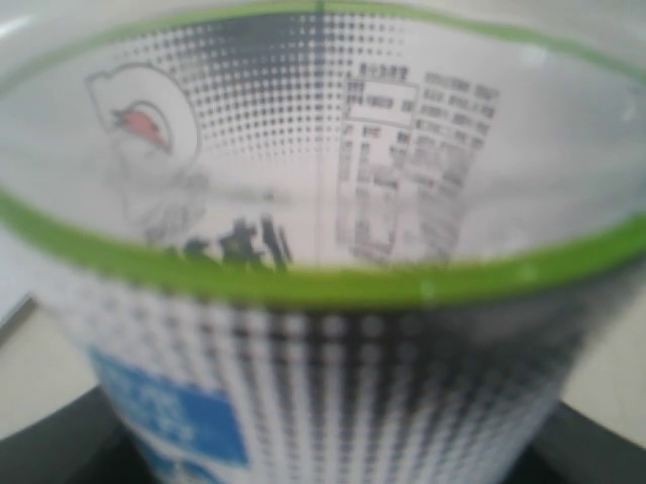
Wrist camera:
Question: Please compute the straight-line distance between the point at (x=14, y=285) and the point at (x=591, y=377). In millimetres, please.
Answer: Approximately 250 mm.

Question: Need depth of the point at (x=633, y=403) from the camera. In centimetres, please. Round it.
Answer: Roughly 17 cm from the viewpoint.

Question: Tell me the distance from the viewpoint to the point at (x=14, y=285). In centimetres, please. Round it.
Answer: The depth is 24 cm.

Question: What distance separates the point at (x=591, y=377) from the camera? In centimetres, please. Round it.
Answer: Roughly 18 cm from the viewpoint.

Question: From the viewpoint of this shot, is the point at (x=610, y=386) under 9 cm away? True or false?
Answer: False.

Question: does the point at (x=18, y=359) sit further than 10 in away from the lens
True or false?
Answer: False.

